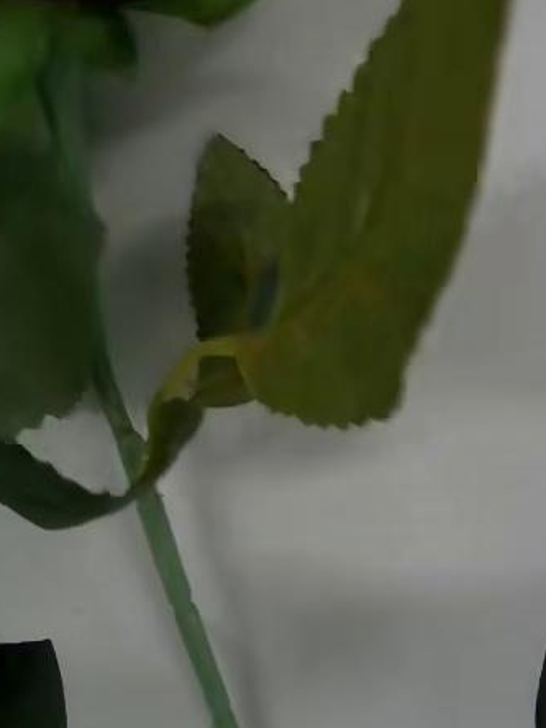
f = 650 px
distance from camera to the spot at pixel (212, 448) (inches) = 5.6
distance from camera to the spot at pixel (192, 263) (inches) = 5.1
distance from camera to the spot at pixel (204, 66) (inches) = 4.6
